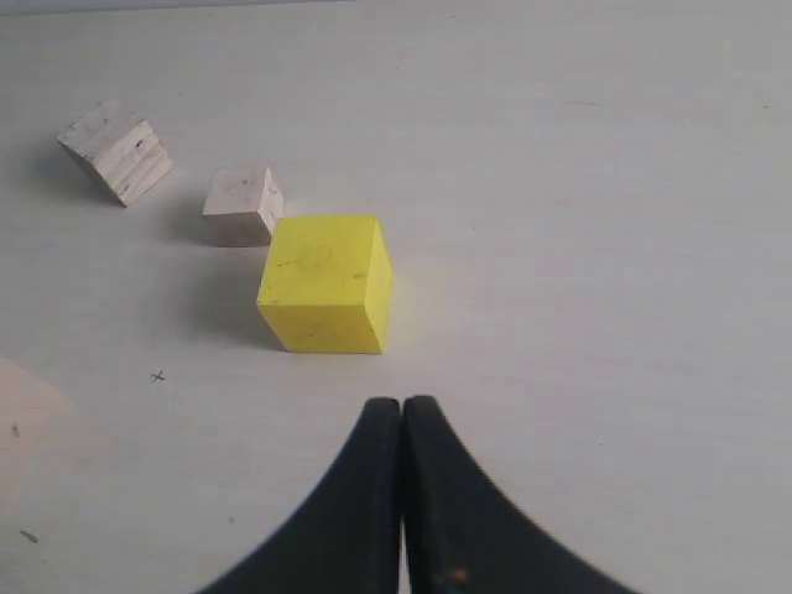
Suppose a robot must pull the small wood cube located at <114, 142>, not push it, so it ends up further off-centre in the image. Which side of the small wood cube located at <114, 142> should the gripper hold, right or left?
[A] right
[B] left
B
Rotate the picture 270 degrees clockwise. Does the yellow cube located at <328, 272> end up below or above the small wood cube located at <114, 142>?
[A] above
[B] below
A
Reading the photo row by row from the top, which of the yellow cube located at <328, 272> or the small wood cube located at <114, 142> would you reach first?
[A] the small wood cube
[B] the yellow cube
A
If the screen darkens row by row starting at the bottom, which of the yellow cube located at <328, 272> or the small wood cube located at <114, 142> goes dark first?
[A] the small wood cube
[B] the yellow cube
B
